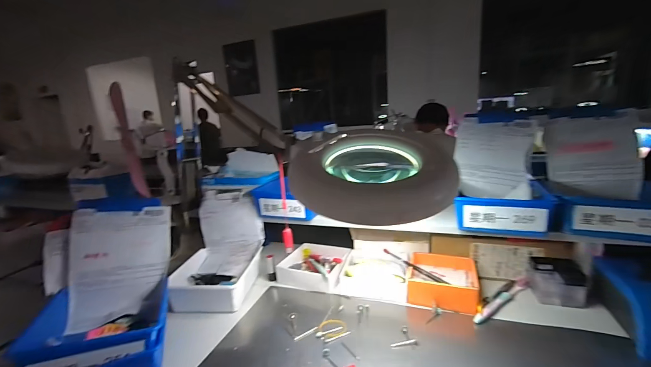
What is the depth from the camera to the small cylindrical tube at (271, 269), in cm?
65.7
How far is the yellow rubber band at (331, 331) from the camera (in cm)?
48.8
